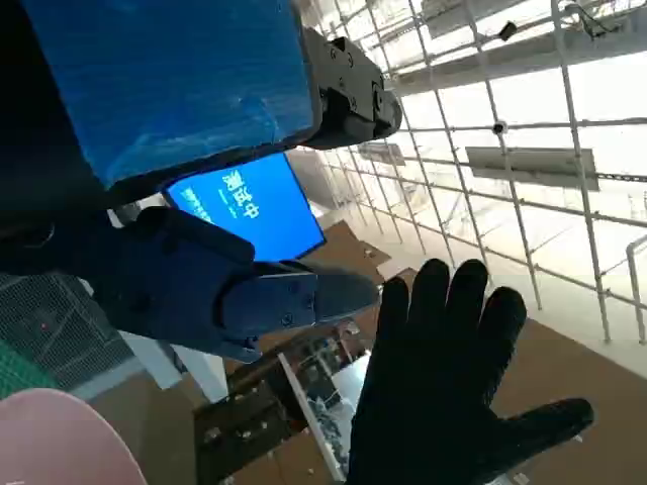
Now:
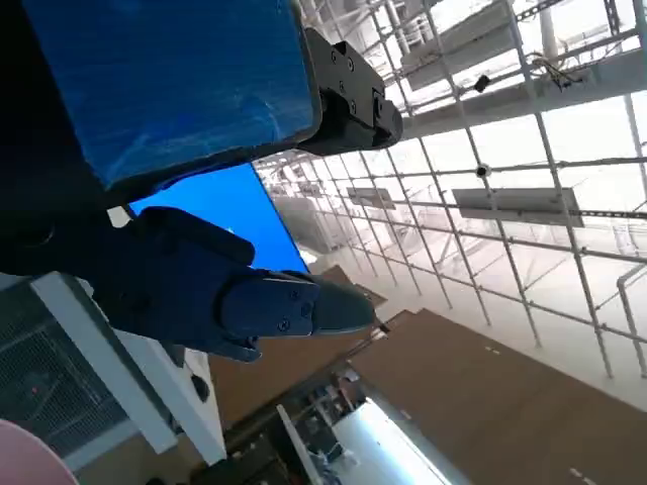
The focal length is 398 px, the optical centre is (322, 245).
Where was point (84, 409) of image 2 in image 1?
[92, 346]
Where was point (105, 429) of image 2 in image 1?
[113, 366]
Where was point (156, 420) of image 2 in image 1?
[162, 359]
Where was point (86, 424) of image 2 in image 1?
[94, 361]
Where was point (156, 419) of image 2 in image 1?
[162, 359]
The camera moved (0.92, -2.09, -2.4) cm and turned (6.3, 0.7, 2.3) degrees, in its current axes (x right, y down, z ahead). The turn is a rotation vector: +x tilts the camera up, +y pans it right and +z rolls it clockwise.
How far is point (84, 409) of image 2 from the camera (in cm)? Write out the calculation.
Match in image 1: (92, 346)
Lens distortion: small
With the camera's turn undone = (92, 346) rotated by (-6.3, -0.7, -2.3) degrees = (82, 405)
Shift in y = 405 - 409 = -4 px, too small to triangulate
Depth by eye: about 94.3 cm
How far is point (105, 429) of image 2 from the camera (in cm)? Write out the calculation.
Match in image 1: (113, 366)
Lens distortion: small
With the camera's turn undone = (113, 366) rotated by (-6.3, -0.7, -2.3) degrees = (104, 426)
Shift in y = 426 - 429 = -3 px, too small to triangulate
Depth by eye: about 94.0 cm
